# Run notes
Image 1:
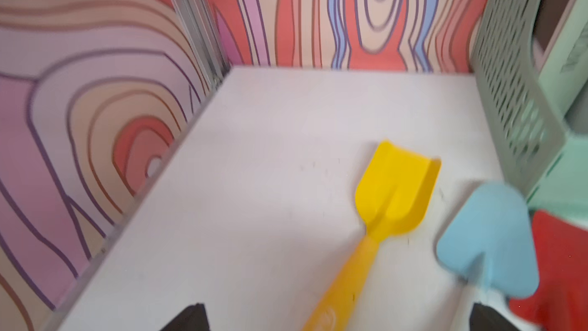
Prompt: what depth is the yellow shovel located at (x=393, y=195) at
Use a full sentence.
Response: From the lens, the yellow shovel located at (x=393, y=195) is about 10.7 in away.

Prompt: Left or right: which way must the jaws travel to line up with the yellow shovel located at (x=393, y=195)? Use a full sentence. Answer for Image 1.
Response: With the gripper as reference, the yellow shovel located at (x=393, y=195) sits to the right.

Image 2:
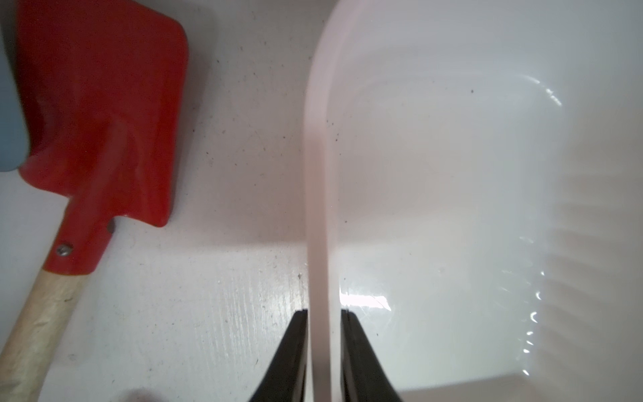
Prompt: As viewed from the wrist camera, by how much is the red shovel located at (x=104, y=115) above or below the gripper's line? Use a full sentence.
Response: In the eye-in-hand camera, the up/down gap between the gripper's aim and the red shovel located at (x=104, y=115) is 2.9 in up.

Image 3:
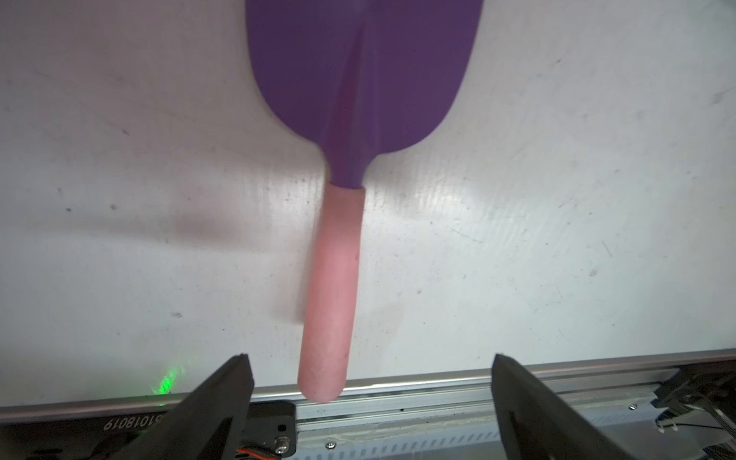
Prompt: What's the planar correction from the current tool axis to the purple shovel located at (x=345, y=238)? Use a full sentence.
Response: For the TCP to aim directly at the purple shovel located at (x=345, y=238), the required in-plane correction is 0.4 in left and 1.4 in up.

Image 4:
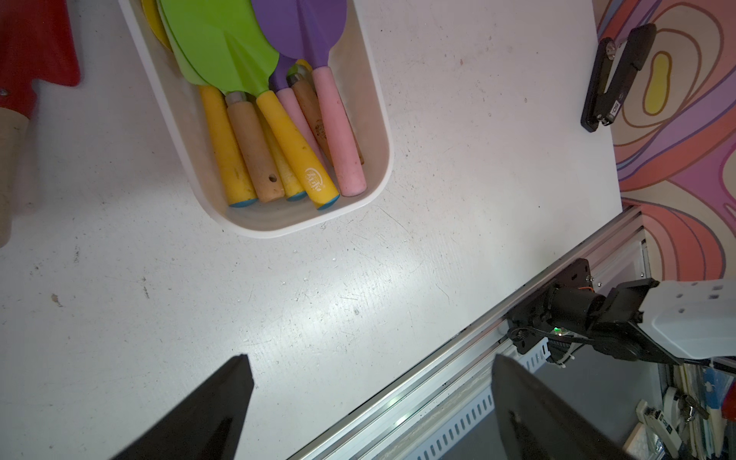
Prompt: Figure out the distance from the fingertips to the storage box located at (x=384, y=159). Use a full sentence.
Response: Distance from the claw tips to the storage box located at (x=384, y=159) is estimated at 7.0 in.

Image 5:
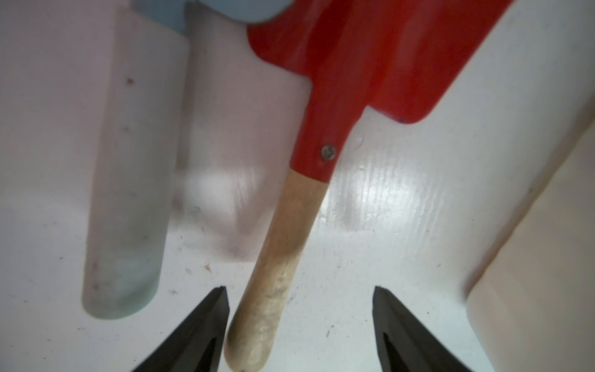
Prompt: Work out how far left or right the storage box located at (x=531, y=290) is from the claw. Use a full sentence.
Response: Lining my fingers up with the storage box located at (x=531, y=290) takes a sideways move of 4.2 in right.

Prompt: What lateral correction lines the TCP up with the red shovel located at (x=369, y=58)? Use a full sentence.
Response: For the fingers to line up with the red shovel located at (x=369, y=58), the hand should shift 0.9 in right.

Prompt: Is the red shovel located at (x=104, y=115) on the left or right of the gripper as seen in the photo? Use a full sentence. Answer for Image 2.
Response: With respect to the fingers, the red shovel located at (x=104, y=115) is located on the left.

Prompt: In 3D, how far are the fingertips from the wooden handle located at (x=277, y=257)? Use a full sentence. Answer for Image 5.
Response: The separation between the fingertips and the wooden handle located at (x=277, y=257) measures 1.2 in.

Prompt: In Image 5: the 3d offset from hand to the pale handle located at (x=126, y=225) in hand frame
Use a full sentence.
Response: For the jaws to reach the pale handle located at (x=126, y=225), they need to travel 2.2 in left, 1.8 in up and 0.3 in back.

